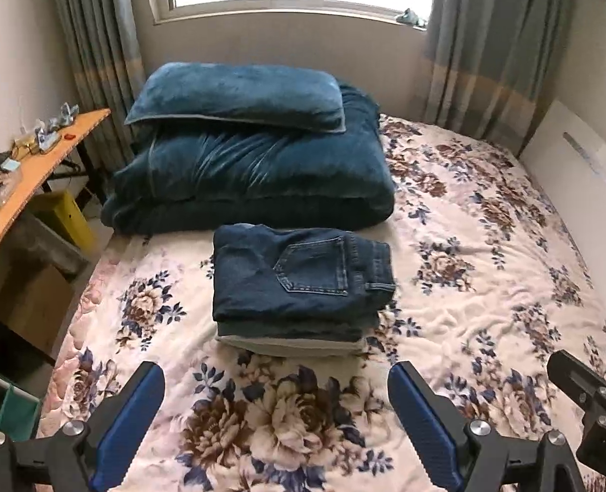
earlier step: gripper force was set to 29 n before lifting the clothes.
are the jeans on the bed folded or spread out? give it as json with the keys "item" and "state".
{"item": "jeans", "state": "folded"}
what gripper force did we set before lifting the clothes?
the gripper force was set to 29 n.
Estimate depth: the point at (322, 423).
The z-distance from the camera to the point at (322, 423) is 23.1 inches.
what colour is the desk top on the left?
the desk top is orange.
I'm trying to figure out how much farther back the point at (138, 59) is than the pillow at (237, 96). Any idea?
The difference in camera distance, the point at (138, 59) minus the pillow at (237, 96), is 19.9 inches.
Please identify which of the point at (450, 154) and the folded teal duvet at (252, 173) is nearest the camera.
When the point at (450, 154) and the folded teal duvet at (252, 173) are compared by distance to the camera, the closer is the folded teal duvet at (252, 173).
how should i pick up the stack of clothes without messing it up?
support it from underneath, keep it level
